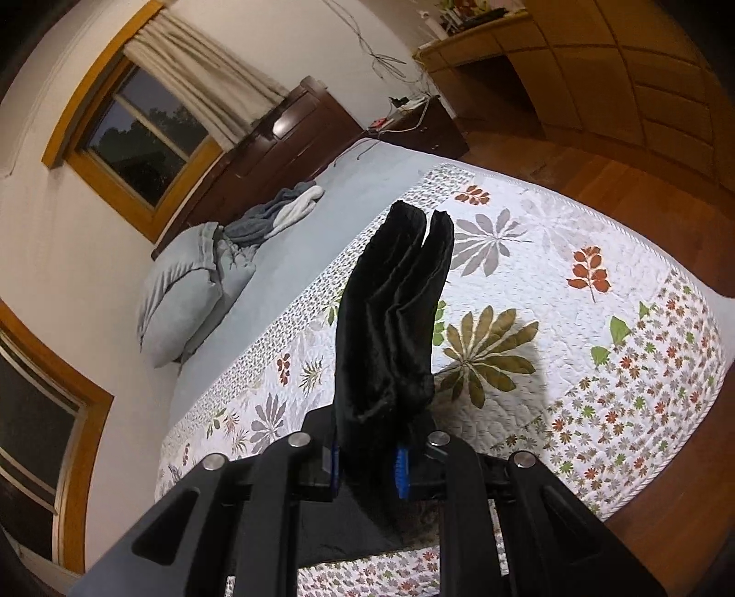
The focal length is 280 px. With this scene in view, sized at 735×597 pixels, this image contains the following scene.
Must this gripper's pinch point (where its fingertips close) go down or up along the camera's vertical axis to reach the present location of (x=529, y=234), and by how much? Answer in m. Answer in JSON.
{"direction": "up", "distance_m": 0.161}

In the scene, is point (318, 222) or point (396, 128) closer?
point (318, 222)

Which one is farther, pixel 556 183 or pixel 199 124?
pixel 199 124

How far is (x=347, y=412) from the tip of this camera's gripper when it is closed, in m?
0.048

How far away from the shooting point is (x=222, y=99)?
4.021ft

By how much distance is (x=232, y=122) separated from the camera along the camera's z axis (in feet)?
4.500

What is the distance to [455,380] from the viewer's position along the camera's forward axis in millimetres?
344

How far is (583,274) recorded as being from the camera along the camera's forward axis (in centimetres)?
29.3

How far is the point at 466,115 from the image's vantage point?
1.696 meters

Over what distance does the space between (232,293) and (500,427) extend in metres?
1.317

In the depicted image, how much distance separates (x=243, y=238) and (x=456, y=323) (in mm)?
1436

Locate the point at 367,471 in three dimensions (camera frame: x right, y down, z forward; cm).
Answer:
(0.0, 5.5, 8.8)

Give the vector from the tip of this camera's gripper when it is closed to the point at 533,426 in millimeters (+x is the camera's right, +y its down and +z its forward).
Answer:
(179, 87, 120)

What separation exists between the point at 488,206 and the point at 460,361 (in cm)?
32.8

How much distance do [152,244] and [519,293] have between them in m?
2.483

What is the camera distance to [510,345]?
1.031 feet

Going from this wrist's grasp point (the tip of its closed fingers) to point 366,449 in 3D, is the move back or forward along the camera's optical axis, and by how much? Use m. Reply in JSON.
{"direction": "back", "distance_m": 0.046}

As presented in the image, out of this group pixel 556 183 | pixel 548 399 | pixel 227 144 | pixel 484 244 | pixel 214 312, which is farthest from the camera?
pixel 227 144

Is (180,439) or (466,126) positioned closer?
(180,439)

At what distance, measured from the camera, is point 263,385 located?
72.7 centimetres

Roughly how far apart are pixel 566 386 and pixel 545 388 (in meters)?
0.026

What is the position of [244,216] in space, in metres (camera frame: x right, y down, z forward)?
(-0.786, -0.624, 1.625)

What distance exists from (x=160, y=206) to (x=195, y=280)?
118.7cm

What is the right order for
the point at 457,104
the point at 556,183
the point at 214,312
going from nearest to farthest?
1. the point at 556,183
2. the point at 214,312
3. the point at 457,104

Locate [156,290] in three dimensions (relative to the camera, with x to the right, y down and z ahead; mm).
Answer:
(-1084, -116, 1164)

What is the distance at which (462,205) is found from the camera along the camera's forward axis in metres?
0.551

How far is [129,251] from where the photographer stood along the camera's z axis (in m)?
1.708
